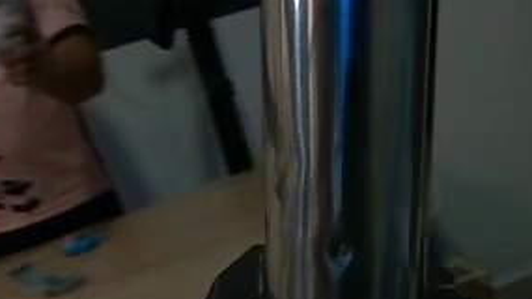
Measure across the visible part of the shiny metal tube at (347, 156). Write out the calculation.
True size ≈ 1.6 cm
Edge pixels: (265, 154), (428, 158)
Apparent size = √((428 - 265)² + (158 - 154)²) = 163 px
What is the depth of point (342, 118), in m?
0.068
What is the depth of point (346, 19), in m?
0.067
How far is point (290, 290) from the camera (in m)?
0.073
